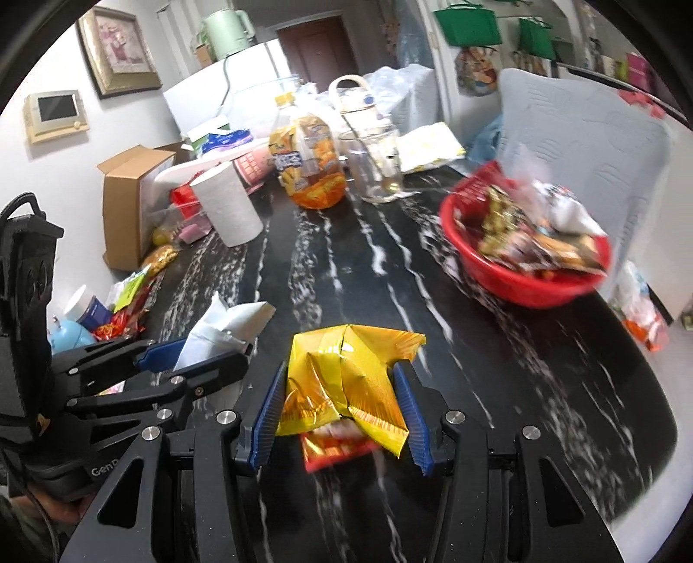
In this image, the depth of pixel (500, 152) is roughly 49.5 centimetres.
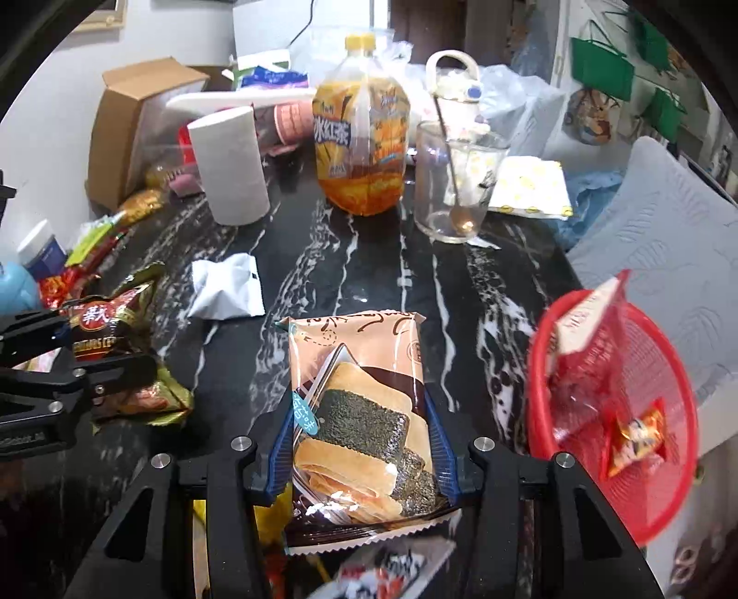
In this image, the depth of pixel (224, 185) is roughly 25.5 centimetres.
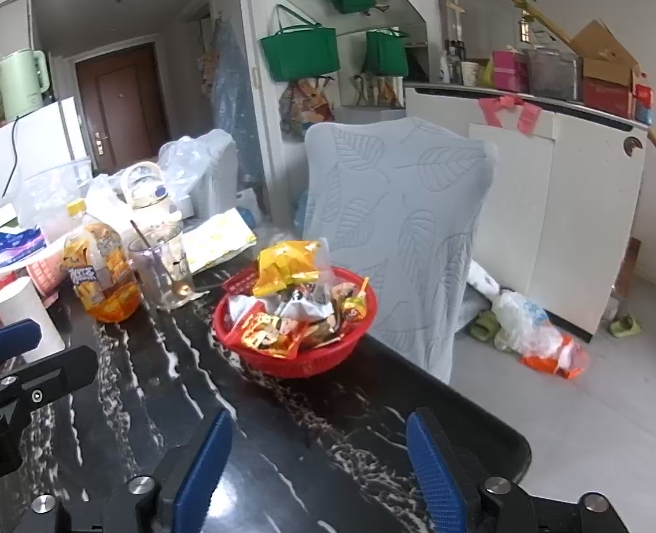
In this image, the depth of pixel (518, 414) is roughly 106.3 centimetres.
